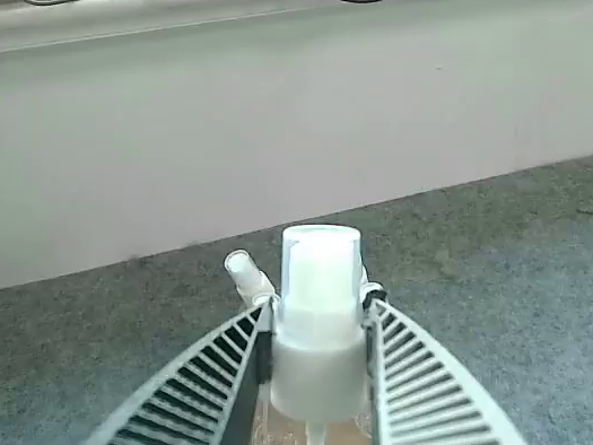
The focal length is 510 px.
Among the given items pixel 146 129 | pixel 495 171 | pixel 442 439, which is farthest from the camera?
pixel 495 171

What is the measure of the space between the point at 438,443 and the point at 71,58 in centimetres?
42.4

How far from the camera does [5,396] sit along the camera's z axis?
0.426 m

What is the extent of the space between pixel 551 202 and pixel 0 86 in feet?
1.867

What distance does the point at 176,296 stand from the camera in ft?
1.657

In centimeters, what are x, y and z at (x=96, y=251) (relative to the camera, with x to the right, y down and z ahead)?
(-20.9, 3.0, 53.2)

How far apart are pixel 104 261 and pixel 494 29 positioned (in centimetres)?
46.2

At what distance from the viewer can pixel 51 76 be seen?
0.419 m

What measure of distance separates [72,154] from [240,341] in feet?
1.332

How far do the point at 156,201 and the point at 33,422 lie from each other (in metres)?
0.226

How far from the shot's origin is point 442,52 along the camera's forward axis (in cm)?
51.1

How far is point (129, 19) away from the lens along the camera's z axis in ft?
1.271

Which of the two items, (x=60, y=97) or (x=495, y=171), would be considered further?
(x=495, y=171)

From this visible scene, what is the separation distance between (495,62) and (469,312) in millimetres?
261

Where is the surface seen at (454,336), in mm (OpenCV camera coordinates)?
(141, 101, 453)

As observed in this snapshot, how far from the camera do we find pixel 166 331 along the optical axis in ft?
1.547

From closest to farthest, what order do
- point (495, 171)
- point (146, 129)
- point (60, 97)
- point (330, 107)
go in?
point (60, 97)
point (146, 129)
point (330, 107)
point (495, 171)

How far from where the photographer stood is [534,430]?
383 mm

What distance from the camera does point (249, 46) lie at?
1.481 ft

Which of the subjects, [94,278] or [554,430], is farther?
[94,278]

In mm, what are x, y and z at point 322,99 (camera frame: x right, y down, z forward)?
(26, -120, 505)

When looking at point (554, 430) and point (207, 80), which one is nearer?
point (554, 430)

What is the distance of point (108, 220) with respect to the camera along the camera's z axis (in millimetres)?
517
